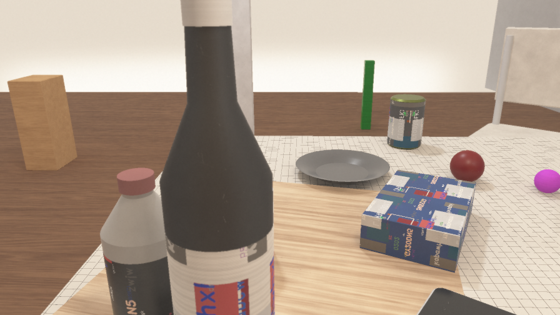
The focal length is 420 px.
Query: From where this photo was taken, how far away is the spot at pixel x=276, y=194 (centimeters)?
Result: Roughly 70.9 centimetres.
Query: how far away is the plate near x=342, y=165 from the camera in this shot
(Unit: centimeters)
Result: Roughly 82.5 centimetres.
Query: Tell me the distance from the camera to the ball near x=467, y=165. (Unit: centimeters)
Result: Roughly 72.4 centimetres.
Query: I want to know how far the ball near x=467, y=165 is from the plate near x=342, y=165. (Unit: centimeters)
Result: Roughly 22.2 centimetres.
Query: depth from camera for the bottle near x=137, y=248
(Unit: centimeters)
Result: Roughly 34.3 centimetres.
